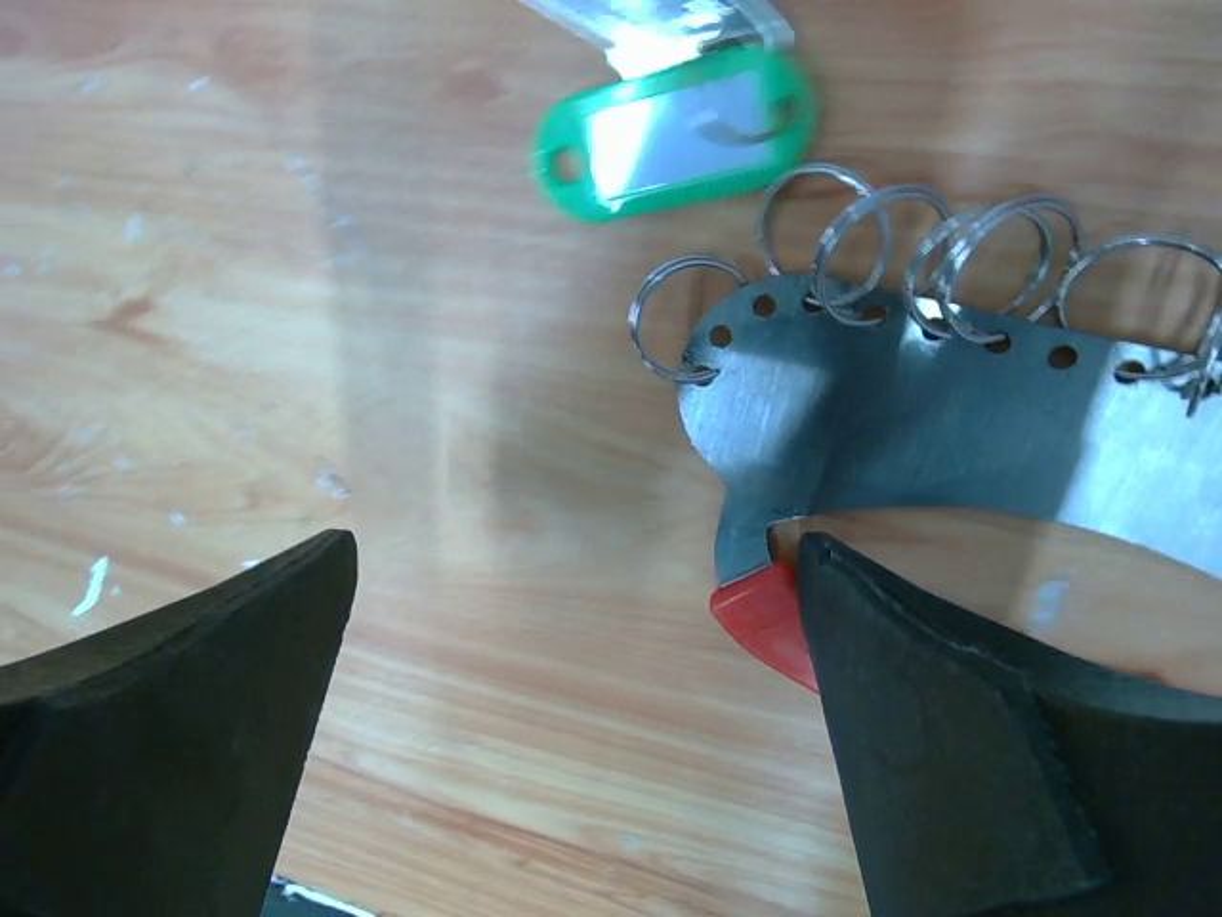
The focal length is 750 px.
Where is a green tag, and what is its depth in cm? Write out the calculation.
Location: (707, 128)
Edge pixels: (540, 180), (814, 97)
Apparent size = sqrt((814 - 540)**2 + (180 - 97)**2) = 286 px
Physical size ~ 4.9 cm
Depth = focal length * physical size / apparent size = 750 * 4.9 / 286 = 12.8 cm
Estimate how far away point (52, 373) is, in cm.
19.9
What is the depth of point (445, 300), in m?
0.154
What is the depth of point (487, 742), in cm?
20.3
